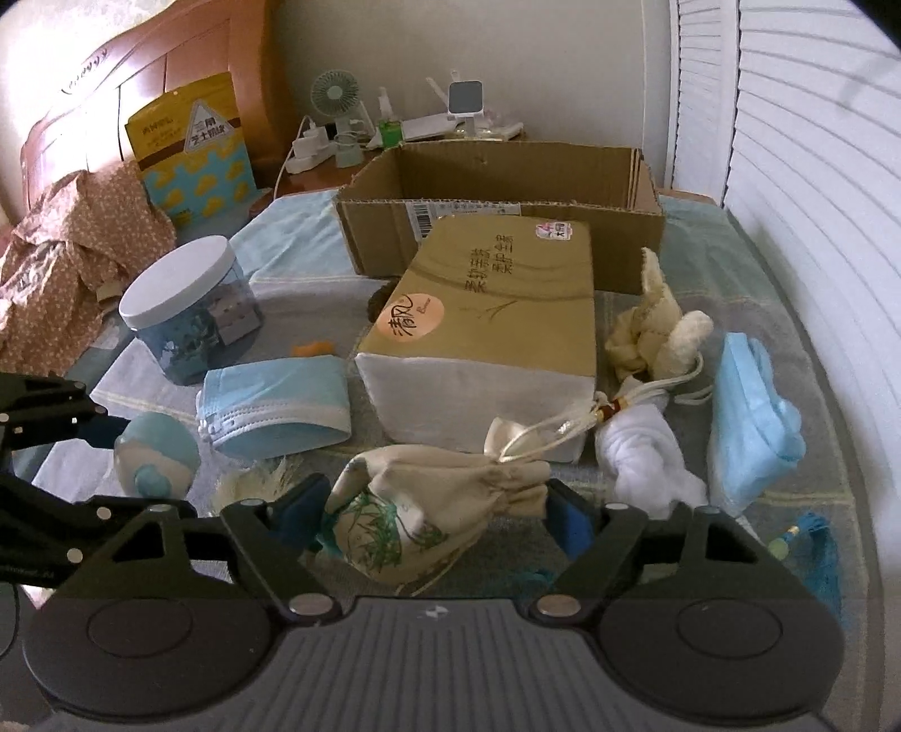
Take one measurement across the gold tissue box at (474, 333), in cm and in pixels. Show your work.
Real size ~ 9.4 cm
Edge pixels: (368, 333), (594, 333)
Apparent size = 594 - 368 = 226 px
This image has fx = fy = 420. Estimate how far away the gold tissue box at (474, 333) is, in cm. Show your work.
Distance = focal length * real size / apparent size = 420 * 9.4 / 226 = 17.5 cm
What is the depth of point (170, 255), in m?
0.276
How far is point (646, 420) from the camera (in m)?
0.149
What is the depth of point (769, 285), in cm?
25.1
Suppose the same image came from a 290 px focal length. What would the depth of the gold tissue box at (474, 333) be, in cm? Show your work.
Distance = focal length * real size / apparent size = 290 * 9.4 / 226 = 12.1 cm
